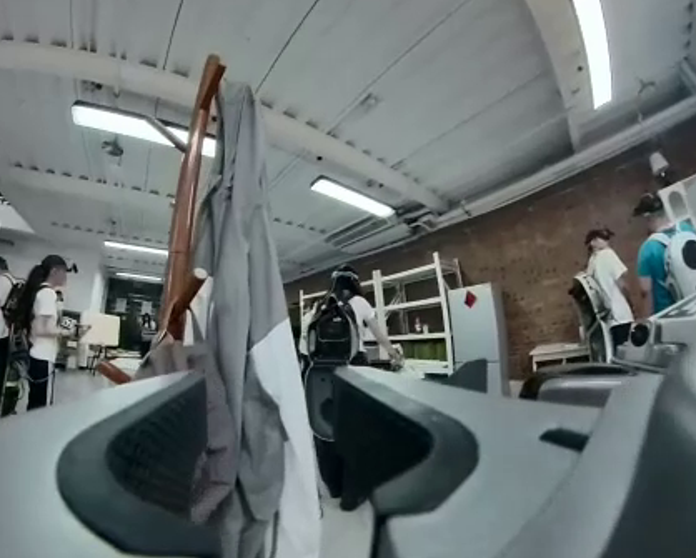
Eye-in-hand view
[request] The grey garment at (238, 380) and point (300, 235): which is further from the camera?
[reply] Point (300, 235).
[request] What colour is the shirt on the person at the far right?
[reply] Blue, a bit teal
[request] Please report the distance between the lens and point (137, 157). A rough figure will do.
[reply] 6 feet.
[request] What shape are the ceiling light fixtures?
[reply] They're long, narrow rectangles.
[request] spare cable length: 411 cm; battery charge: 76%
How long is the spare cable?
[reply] The spare cable is 411 cm long.
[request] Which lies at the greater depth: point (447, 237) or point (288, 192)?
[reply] Point (447, 237).
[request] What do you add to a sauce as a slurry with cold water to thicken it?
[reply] Cornstarch
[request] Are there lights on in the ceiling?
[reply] Yes, several ceiling lights are on.
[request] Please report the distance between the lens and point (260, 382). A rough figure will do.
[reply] 1 foot.
